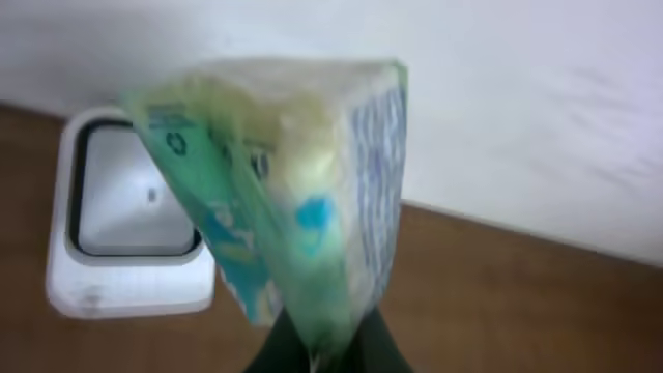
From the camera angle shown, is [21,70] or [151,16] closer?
[151,16]

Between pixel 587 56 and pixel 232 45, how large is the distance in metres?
0.217

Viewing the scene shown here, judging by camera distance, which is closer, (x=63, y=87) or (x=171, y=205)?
(x=171, y=205)

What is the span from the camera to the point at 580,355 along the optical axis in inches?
15.08

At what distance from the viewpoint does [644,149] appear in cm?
27.0

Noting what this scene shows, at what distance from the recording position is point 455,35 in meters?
0.194

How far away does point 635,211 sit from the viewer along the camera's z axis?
36.4 centimetres

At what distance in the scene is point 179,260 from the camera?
0.673 feet

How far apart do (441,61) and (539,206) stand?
0.252 m

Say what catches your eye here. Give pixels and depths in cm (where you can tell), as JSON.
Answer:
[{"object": "scanner", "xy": [123, 217], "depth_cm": 20.3}, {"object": "packet", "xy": [300, 197]}]

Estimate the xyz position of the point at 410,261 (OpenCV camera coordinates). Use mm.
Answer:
(85, 79, 348)

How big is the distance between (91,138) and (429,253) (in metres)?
0.314

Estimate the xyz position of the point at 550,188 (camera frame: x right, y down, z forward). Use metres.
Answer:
(0.224, 0.003, 0.336)

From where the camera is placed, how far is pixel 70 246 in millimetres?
188

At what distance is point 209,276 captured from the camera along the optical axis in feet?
0.716

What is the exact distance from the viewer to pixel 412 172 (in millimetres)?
333

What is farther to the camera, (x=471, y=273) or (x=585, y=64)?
(x=471, y=273)

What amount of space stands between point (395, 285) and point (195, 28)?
10.78 inches
